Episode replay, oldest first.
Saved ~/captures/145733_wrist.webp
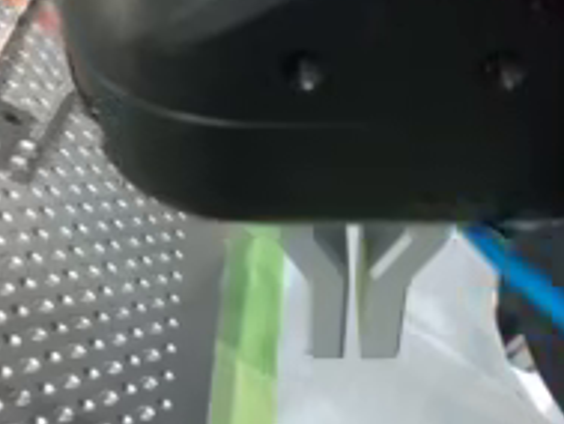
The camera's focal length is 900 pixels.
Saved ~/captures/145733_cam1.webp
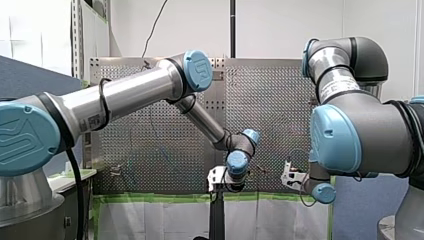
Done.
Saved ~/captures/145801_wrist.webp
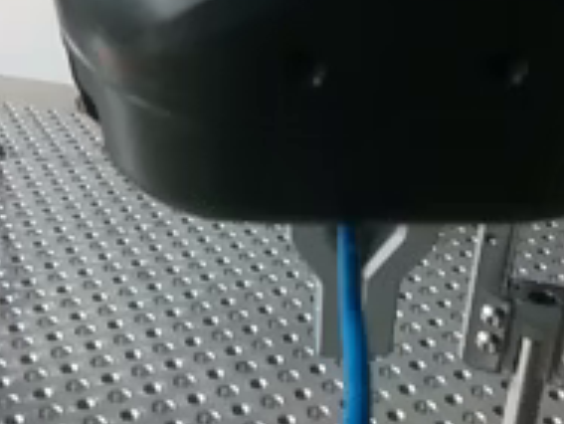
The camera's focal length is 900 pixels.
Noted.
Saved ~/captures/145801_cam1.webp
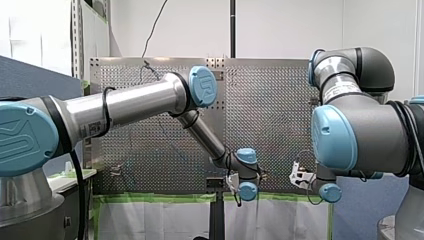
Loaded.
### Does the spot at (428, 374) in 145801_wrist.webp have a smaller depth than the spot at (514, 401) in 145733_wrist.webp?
yes

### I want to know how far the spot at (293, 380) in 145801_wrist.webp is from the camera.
39 centimeters

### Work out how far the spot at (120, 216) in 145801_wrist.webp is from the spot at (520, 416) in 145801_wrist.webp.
36 centimeters

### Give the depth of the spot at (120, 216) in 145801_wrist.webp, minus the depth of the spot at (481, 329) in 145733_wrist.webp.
-24 centimeters

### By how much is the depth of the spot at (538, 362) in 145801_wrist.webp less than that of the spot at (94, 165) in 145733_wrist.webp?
34 centimeters

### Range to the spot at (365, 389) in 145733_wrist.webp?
57 centimeters

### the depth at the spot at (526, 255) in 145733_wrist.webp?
89 centimeters

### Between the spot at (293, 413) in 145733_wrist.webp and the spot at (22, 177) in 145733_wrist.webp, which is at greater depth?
the spot at (293, 413) in 145733_wrist.webp

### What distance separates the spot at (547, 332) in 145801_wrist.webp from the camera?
20 centimeters

